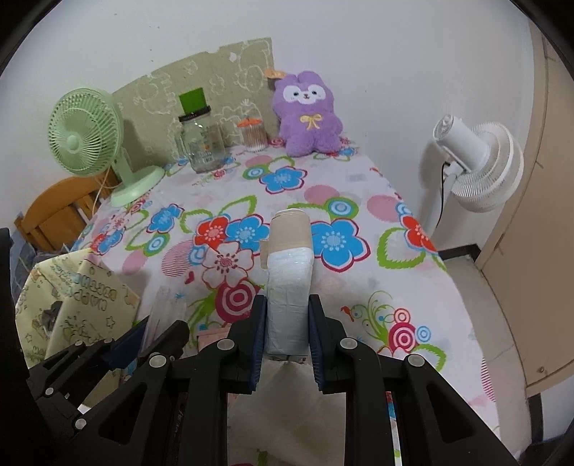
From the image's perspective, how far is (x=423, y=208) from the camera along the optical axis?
29.58 inches

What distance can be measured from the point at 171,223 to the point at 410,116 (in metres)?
0.669

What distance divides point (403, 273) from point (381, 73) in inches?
20.94

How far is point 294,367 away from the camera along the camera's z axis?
0.519 feet

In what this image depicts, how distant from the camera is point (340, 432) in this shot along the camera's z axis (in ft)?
0.369

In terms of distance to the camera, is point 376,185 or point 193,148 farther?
point 193,148

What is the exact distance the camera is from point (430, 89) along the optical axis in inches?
17.53

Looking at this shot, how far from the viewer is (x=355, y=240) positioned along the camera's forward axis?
0.831 ft

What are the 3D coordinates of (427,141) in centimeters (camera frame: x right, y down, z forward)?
(44.6, -30.0, 56.4)

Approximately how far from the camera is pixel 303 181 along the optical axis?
1.198ft

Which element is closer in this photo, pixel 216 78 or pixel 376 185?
pixel 376 185

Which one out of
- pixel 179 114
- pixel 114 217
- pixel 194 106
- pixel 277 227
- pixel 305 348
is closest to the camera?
pixel 305 348

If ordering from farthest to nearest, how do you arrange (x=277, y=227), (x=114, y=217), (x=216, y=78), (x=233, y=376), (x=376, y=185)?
1. (x=216, y=78)
2. (x=114, y=217)
3. (x=376, y=185)
4. (x=277, y=227)
5. (x=233, y=376)

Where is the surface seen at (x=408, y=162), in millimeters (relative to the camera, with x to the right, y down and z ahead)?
(393, -235, 618)

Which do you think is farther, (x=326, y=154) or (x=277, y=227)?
(x=326, y=154)

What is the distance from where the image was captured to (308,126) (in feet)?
1.340

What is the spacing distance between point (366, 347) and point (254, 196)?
0.309 meters

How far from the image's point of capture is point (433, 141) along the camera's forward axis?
563mm

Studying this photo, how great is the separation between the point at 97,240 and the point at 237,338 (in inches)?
18.38

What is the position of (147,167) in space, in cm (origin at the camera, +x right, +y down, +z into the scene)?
(-39.5, -19.3, 52.2)

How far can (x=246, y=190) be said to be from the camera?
0.369 metres

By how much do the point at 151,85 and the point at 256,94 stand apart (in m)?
0.287

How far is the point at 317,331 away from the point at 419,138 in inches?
27.79
